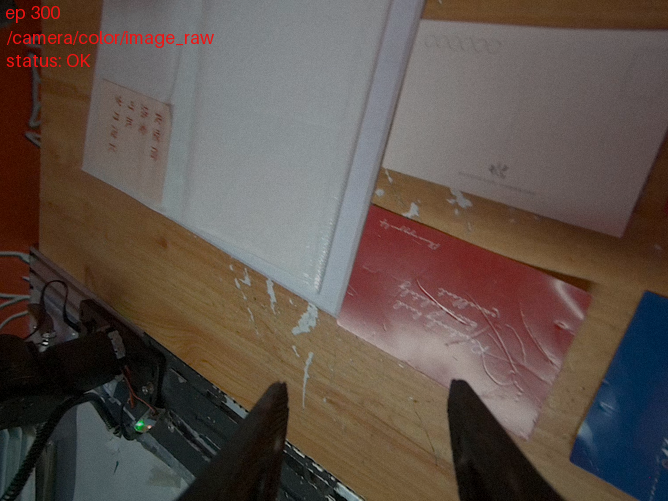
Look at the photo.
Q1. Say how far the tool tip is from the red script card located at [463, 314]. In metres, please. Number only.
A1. 0.118

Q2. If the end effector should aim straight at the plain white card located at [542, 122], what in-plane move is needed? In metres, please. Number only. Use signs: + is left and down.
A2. -0.098, -0.063

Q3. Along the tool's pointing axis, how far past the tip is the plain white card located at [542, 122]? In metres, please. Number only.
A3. 0.116

